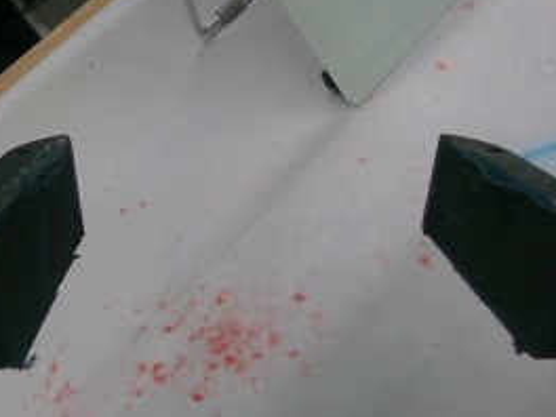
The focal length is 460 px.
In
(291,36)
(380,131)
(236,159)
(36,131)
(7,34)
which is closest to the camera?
(380,131)

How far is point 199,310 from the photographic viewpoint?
0.184m

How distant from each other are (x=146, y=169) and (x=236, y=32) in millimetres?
114

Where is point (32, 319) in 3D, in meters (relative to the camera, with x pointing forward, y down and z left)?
(0.077, 0.019, 0.043)

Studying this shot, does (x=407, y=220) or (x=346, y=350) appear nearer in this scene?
(x=346, y=350)

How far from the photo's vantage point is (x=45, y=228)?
3.19 inches

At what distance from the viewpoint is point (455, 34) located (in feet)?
0.737

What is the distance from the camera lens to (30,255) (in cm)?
7.6

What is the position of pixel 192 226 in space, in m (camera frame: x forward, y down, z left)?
(0.211, 0.008, 0.040)

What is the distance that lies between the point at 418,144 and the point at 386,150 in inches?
0.50

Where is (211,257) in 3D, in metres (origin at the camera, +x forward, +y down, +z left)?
(0.197, 0.021, 0.029)

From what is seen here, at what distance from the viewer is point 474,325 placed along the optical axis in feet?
0.491

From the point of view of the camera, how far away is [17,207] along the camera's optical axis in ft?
0.238

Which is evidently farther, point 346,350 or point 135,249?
point 135,249

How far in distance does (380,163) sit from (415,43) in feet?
0.242

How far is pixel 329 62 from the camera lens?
0.205 meters

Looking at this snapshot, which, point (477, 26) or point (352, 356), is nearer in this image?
point (352, 356)

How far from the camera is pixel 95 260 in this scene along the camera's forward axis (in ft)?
0.719

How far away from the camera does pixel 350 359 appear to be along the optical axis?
155 mm

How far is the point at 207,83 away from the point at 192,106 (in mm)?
19

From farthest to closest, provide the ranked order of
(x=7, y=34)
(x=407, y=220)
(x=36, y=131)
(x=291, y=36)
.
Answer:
(x=7, y=34), (x=36, y=131), (x=291, y=36), (x=407, y=220)

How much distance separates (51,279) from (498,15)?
227mm

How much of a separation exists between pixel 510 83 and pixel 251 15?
170 mm
